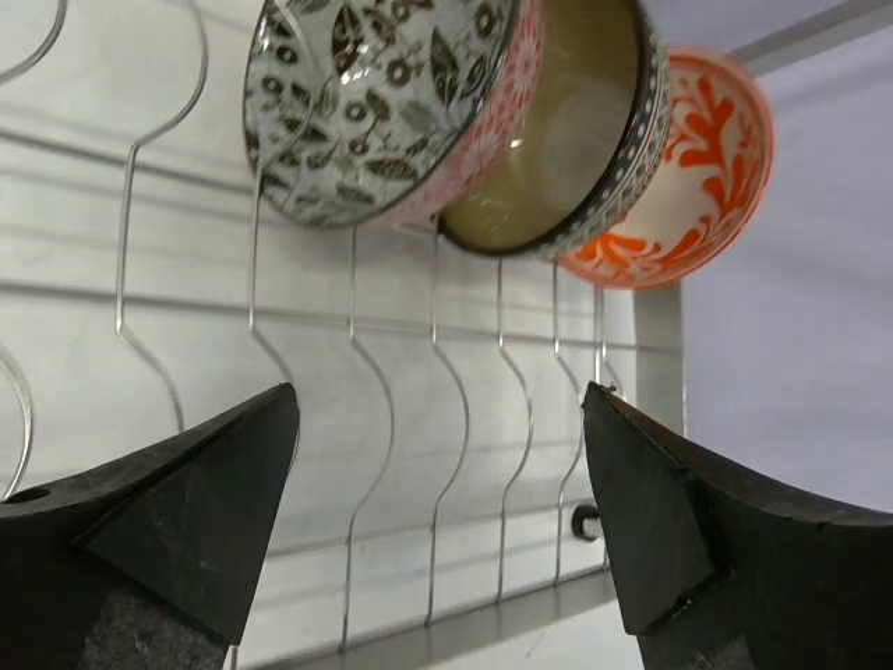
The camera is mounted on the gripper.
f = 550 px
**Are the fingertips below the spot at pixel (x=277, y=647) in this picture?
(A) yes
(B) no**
(B)

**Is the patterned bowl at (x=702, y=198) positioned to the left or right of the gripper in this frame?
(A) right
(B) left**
(A)

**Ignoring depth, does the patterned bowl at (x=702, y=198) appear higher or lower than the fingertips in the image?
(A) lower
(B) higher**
(B)

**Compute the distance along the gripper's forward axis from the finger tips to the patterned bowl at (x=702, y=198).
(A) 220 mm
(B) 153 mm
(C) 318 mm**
(B)

